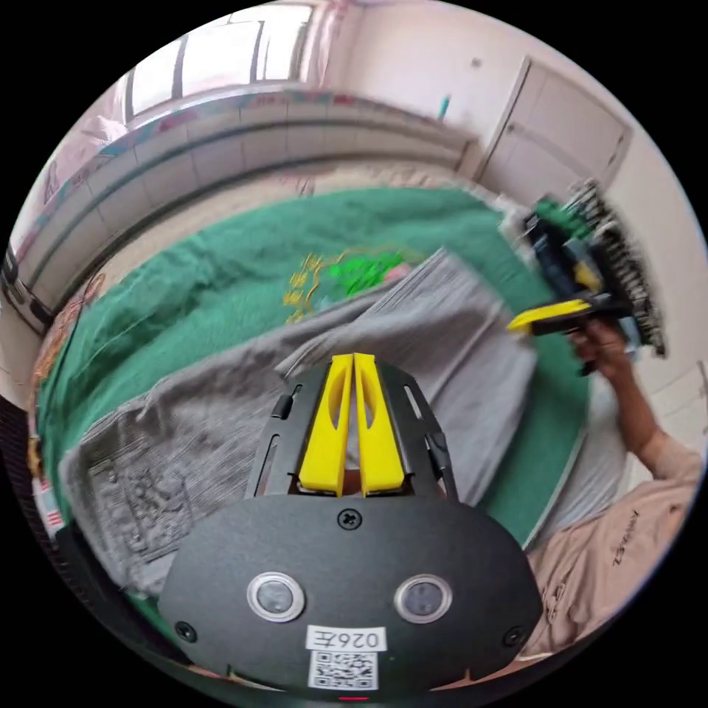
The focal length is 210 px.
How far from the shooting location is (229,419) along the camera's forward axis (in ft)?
0.770

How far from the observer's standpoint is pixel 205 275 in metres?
0.337

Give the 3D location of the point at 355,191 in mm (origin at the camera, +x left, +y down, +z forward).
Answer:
(2, -545, 541)

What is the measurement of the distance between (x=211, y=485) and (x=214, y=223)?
589mm

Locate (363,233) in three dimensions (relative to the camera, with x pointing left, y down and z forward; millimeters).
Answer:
(-17, -314, 460)

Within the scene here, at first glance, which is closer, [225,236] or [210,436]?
[210,436]

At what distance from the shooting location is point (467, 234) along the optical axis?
1.842 ft

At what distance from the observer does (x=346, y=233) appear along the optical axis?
44.8 centimetres

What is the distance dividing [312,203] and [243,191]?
0.342m

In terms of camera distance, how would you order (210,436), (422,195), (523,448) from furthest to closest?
(422,195)
(523,448)
(210,436)

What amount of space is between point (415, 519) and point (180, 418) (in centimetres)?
31.7

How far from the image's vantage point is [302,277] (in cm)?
37.4

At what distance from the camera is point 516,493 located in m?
0.253

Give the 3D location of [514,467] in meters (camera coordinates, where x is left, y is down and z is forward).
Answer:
(-0.280, 0.191, 0.274)

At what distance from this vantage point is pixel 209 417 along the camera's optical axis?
230 mm

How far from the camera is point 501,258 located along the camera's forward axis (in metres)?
0.537

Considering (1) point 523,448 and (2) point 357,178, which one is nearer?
(1) point 523,448

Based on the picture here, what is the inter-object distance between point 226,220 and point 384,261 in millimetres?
425

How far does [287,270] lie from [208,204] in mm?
529

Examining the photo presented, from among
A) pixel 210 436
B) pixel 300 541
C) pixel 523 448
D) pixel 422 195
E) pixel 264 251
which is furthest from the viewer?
pixel 422 195

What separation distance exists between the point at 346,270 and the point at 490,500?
495mm

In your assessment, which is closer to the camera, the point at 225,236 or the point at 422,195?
the point at 225,236

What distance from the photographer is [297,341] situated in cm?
28.9
